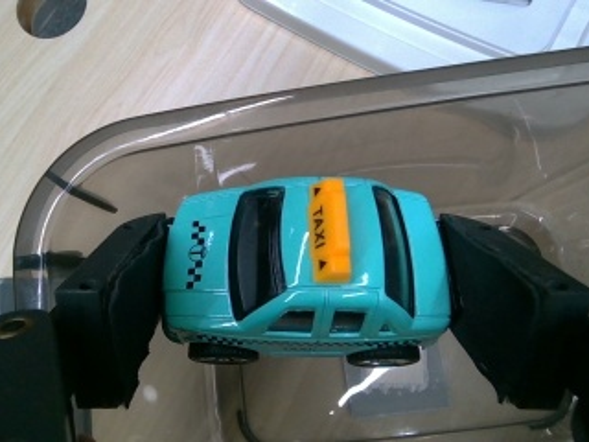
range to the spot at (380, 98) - 4.3 in
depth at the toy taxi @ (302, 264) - 2.8 in
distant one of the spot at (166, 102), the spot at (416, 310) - the spot at (166, 102)
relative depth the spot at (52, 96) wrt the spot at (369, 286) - 6.9 in
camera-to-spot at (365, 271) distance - 2.8 in
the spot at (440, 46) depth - 9.5 in
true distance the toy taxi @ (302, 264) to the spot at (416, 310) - 0.9 in
